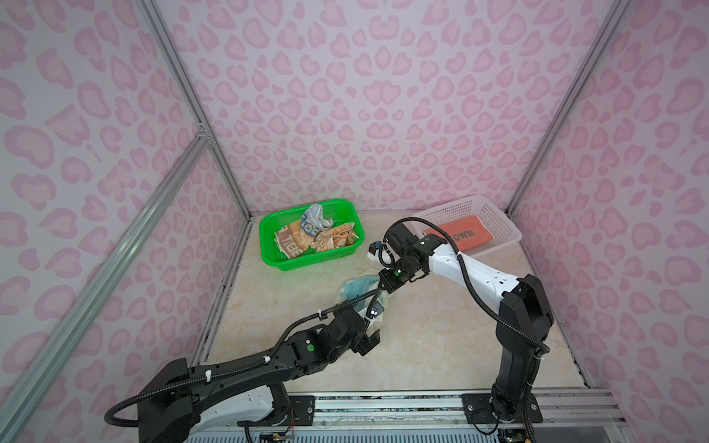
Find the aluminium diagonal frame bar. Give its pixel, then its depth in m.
(198, 149), 0.872 m
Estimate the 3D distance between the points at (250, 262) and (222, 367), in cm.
64.7
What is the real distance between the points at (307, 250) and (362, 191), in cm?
34.3
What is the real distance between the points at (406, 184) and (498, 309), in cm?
74.3
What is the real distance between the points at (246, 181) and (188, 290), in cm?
47.6
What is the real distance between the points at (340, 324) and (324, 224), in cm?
59.4
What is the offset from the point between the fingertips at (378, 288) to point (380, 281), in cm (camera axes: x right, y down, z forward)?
0.1, -4.1, -10.3
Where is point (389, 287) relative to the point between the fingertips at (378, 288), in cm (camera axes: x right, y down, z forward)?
2.5, -2.6, -11.4
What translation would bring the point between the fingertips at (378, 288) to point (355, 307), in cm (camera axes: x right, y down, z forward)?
-6.8, 2.7, -11.9
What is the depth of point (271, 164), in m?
1.076
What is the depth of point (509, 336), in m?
0.497
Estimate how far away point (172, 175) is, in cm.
78.3
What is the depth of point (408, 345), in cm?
86.3
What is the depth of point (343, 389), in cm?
78.7
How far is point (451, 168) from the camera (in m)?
1.103
